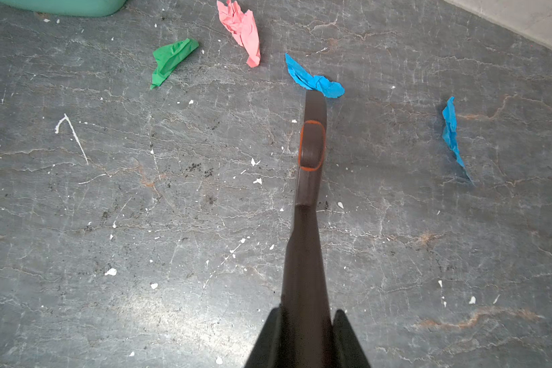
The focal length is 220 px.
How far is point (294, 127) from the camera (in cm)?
30.4
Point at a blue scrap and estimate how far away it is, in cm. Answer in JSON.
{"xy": [318, 82], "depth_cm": 30.1}
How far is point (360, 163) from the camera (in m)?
0.304
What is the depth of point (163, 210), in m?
0.279
